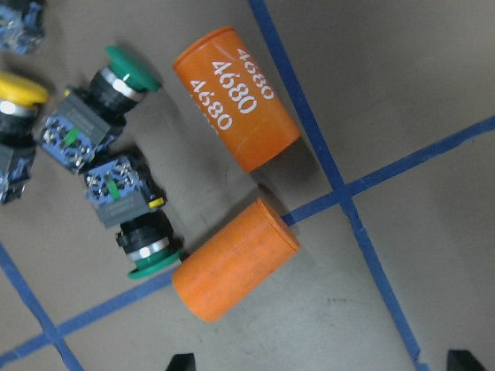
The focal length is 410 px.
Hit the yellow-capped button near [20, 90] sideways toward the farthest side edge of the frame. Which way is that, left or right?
right
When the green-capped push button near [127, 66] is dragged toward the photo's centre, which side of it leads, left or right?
right
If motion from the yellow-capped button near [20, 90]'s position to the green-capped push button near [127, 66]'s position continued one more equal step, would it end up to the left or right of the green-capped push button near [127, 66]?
right
